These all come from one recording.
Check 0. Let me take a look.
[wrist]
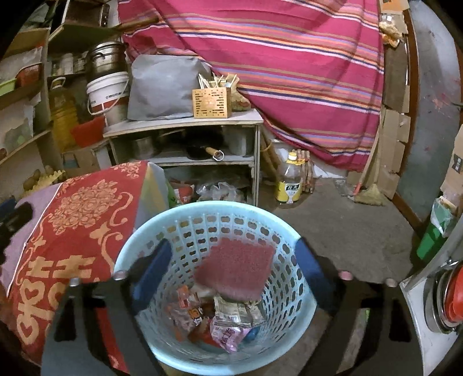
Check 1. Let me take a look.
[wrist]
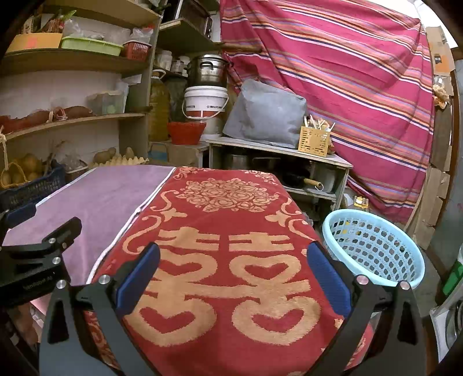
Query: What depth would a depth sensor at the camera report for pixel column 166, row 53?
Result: 37.9 inches
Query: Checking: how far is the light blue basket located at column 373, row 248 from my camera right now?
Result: 13.1 inches
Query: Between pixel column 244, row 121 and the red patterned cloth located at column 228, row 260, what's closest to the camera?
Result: the red patterned cloth located at column 228, row 260
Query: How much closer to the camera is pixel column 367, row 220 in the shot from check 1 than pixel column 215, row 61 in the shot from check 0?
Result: 18.9 inches
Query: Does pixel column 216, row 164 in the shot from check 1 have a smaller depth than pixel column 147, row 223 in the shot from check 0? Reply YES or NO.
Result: NO
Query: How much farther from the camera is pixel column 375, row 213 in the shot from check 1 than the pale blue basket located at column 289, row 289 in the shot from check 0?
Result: 35.3 inches
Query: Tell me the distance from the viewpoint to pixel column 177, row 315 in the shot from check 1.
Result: 5.6 inches
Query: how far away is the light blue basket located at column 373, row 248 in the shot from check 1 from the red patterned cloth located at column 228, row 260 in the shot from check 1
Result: 15.1 inches
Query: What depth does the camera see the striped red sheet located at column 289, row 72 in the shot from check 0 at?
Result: 32.8 inches
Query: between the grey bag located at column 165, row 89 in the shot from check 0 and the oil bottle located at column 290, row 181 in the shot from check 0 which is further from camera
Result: the oil bottle
